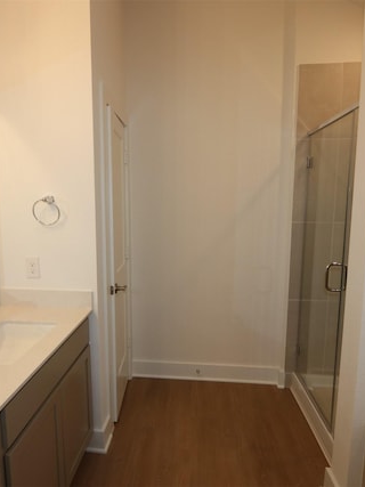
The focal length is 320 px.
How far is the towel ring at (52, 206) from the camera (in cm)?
181.7
